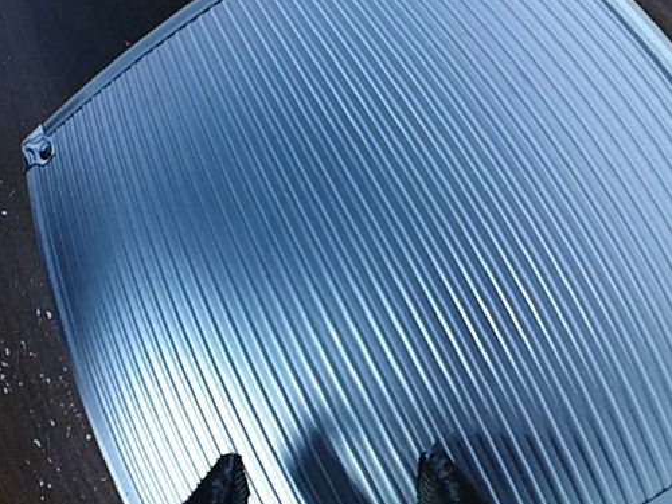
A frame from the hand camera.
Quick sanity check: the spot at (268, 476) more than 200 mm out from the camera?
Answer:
No.
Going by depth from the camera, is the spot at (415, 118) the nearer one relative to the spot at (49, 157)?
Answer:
Yes.
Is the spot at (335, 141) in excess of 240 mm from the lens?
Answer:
No.
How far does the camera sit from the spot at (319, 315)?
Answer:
That's 105 mm.
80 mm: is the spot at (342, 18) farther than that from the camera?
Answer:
Yes.
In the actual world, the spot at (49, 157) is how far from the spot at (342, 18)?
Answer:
Just about 113 mm.
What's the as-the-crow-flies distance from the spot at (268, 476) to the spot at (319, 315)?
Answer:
Roughly 43 mm.
